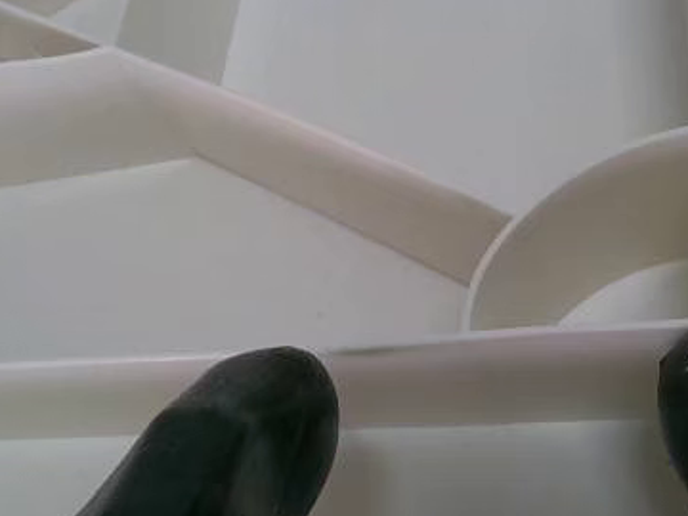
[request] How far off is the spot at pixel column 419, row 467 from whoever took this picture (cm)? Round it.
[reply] ~11 centimeters
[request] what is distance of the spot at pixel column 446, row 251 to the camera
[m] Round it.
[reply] ~0.13 meters
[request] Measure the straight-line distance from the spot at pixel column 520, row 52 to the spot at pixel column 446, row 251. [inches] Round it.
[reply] ~2 inches
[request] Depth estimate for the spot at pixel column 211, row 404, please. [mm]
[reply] ~79 millimeters
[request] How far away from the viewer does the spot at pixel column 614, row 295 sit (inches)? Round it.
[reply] ~5 inches
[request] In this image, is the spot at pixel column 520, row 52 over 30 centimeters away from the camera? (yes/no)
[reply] no
